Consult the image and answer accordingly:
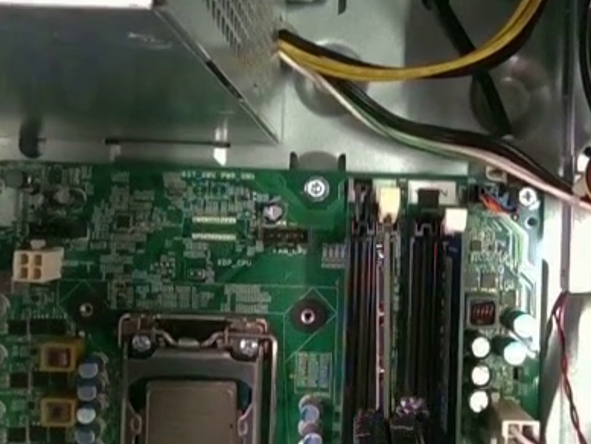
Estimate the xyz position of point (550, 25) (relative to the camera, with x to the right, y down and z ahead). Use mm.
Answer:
(94, -72, 211)

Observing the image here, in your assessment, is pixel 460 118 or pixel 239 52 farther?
pixel 460 118

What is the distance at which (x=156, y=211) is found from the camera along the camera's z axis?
212mm

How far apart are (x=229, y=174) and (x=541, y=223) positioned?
0.110 meters

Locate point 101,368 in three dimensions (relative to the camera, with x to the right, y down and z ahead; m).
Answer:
(-0.064, 0.049, 0.209)

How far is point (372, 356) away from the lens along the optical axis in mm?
201

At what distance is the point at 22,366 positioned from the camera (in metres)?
0.215

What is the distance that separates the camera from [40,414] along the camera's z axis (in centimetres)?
21.5

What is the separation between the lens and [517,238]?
20.4cm

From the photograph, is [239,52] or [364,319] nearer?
[239,52]

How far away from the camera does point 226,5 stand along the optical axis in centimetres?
10.4

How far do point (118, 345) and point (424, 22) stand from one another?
0.156m

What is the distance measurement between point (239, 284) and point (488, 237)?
0.087 metres

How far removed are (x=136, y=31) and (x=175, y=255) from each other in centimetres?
14.2

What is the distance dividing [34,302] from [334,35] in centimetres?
14.0

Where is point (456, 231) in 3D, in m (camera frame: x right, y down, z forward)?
(0.050, 0.003, 0.186)

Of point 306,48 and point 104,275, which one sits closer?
point 306,48

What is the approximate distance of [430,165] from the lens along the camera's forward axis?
212 millimetres

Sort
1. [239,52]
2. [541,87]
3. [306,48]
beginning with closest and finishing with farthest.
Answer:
[239,52]
[306,48]
[541,87]

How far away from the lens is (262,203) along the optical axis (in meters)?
0.209

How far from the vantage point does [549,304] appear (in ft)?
0.697

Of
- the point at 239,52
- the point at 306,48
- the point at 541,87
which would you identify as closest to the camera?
the point at 239,52

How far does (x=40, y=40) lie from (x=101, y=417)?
159 mm
